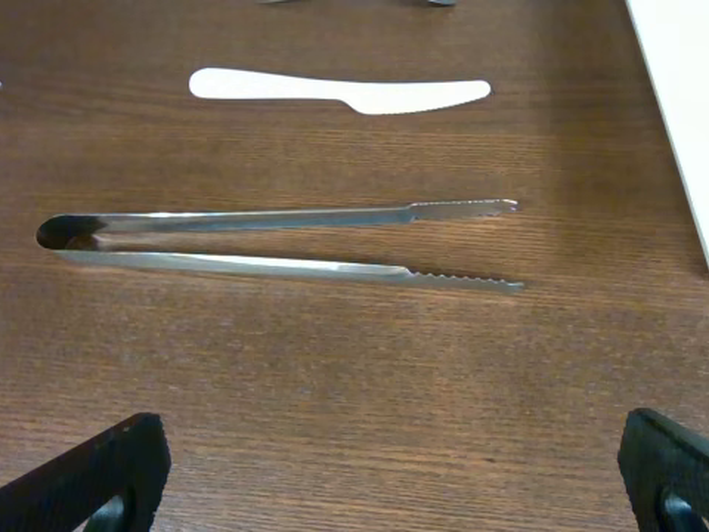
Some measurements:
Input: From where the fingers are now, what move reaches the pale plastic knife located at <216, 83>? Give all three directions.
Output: Left by 4.3in, up by 1.8in and forward by 9.2in
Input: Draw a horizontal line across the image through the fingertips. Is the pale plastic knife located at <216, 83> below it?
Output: No
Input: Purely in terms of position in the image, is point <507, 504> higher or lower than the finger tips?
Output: Lower
